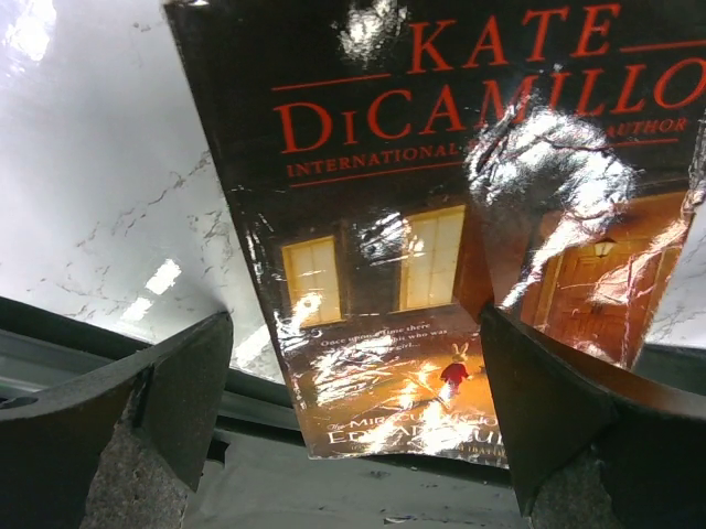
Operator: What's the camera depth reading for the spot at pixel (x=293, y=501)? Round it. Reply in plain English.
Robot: The photo places the spot at pixel (x=293, y=501) at a depth of 27 cm.
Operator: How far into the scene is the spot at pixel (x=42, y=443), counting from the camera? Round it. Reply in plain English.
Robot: Looking through the camera, the spot at pixel (x=42, y=443) is about 6 cm away.
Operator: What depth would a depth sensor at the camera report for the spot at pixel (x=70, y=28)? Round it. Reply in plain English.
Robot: Seen from the camera, the spot at pixel (x=70, y=28) lies at a depth of 8 cm.
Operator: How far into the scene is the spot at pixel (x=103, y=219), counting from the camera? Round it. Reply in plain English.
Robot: The estimated depth of the spot at pixel (x=103, y=219) from the camera is 11 cm.
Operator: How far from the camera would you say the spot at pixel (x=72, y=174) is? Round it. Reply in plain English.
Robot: The spot at pixel (x=72, y=174) lies at roughly 10 cm from the camera.
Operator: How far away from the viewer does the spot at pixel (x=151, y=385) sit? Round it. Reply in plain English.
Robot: In camera coordinates, the spot at pixel (x=151, y=385) has a depth of 9 cm.
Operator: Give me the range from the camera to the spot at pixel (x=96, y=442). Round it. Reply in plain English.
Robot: The photo places the spot at pixel (x=96, y=442) at a depth of 7 cm.
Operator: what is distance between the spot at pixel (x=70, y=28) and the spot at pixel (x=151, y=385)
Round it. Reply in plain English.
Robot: The segment joining the spot at pixel (x=70, y=28) and the spot at pixel (x=151, y=385) has a length of 7 cm.
